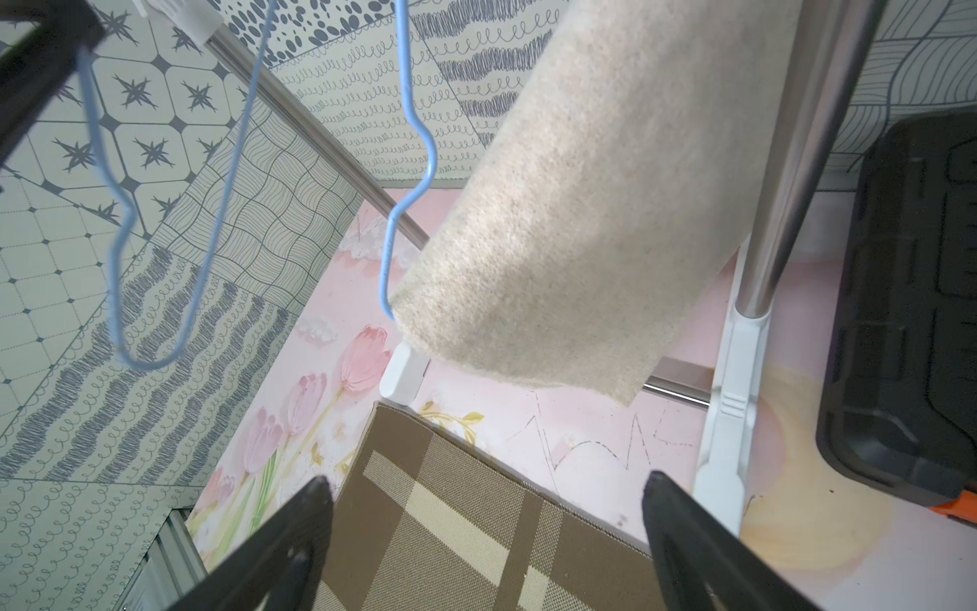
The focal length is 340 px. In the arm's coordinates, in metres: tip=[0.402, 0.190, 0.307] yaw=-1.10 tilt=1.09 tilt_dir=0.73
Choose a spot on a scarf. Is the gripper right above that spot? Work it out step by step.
Scarf: at (581, 212)
Where the gripper would land: (626, 524)
Offset right in the image ≈ 0.037 m, ignoring height (the point only appears left of the landing spot because of the viewpoint)
Offset up in the image ≈ 0.101 m
Image right, in the arm's axes = (cos(yaw), sin(yaw)) = (cos(-1.10), sin(-1.10)) = (0.454, -0.891)
Image up, in the arm's axes = (-sin(yaw), cos(yaw)) = (0.891, 0.454)
Move = offset right × image right + offset up × image up = 0.037 × (0.454, -0.891) + 0.101 × (0.891, 0.454) = (0.107, 0.013) m
Target = tip + move = (0.402, 0.190) + (0.107, 0.013) = (0.509, 0.203) m
Length of the move = √(0.107² + 0.013²) = 0.108 m
Lined up (within 0.02 m)? 0.108 ≥ 0.02, so no
